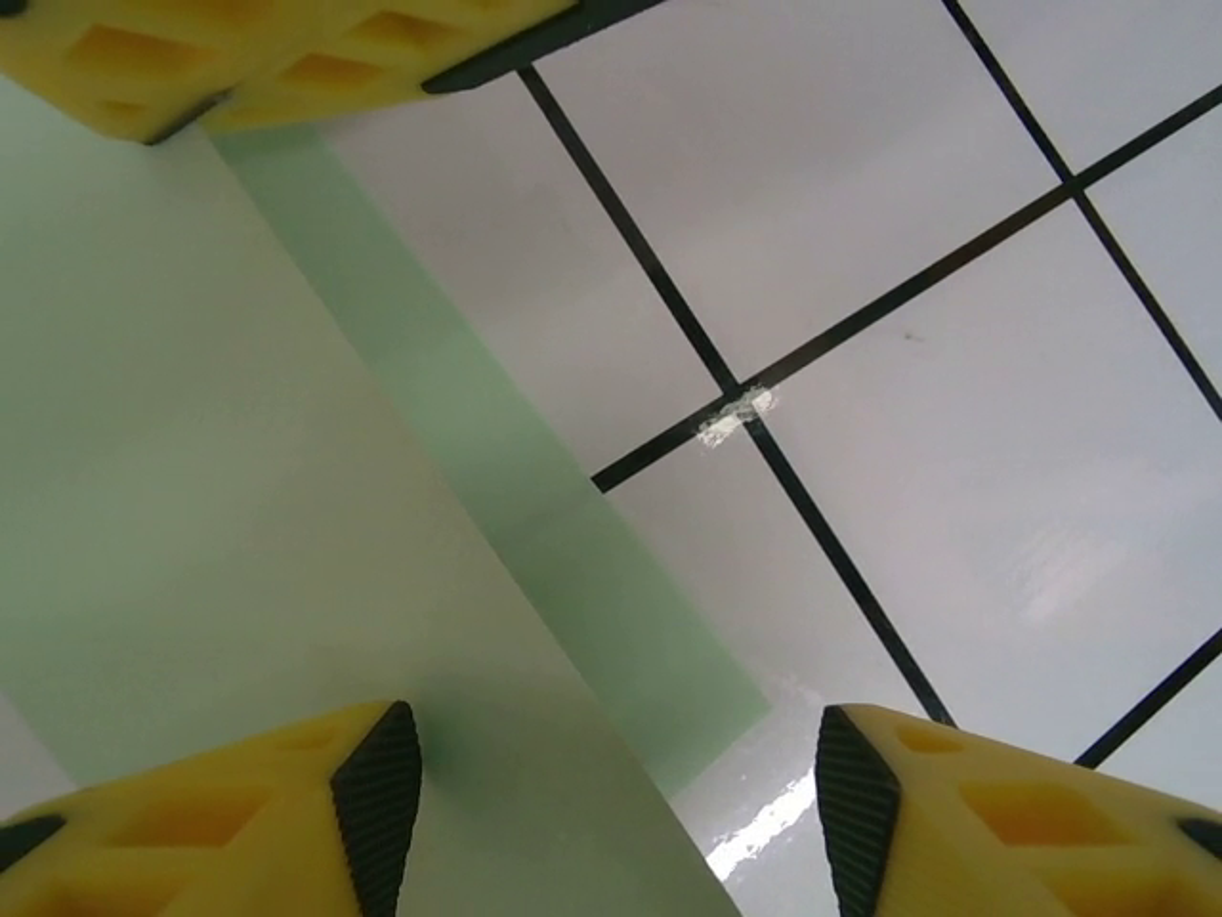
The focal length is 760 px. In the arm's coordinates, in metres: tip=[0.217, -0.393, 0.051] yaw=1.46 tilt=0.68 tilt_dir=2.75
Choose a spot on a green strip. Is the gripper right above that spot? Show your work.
Green strip: at (663, 677)
Spot straight below the gripper: (580, 708)
Gap right in the picture ≈ 0.018 m
Gap up in the picture ≈ 0.003 m
Picture right, in the arm's axes = (cos(yaw), sin(yaw)) = (cos(1.46), sin(1.46)) = (0.111, 0.994)
Picture up, in the arm's axes = (-sin(yaw), cos(yaw)) = (-0.994, 0.111)
Move = gap right × picture right + gap up × picture up = 0.018 × (0.111, 0.994) + 0.003 × (-0.994, 0.111) = (-0.001, 0.018) m
Goal = tip + move = (0.217, -0.393) + (-0.001, 0.018) = (0.216, -0.375) m
Distance to move = √((-0.001)² + 0.018²) = 0.018 m
Lined up (within 0.02 m)? 0.018 < 0.02, so yes
